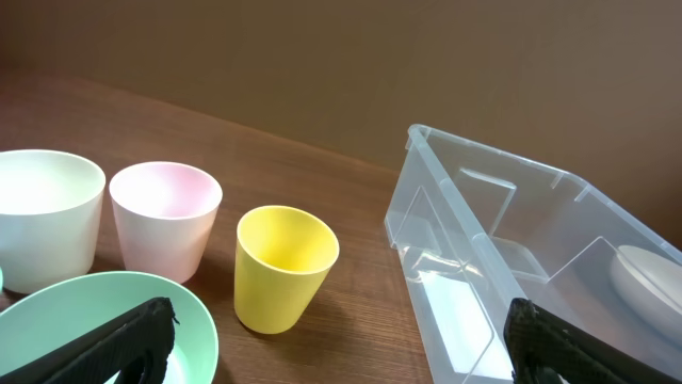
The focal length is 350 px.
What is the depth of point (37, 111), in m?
0.437
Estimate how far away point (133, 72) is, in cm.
54.8
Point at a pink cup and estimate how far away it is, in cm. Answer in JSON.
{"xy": [166, 195], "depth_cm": 29.5}
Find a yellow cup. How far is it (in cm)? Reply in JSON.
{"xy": [288, 243], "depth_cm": 30.0}
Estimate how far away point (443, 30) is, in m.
0.523
